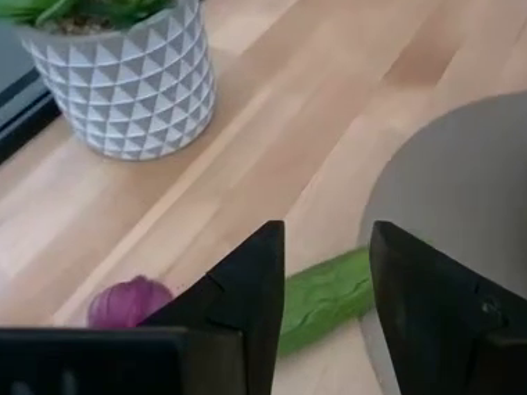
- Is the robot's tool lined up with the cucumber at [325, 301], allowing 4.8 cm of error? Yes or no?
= no
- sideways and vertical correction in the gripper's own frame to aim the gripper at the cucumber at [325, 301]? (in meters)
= right 0.01, then down 0.12
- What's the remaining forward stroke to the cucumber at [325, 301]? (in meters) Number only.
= 0.14
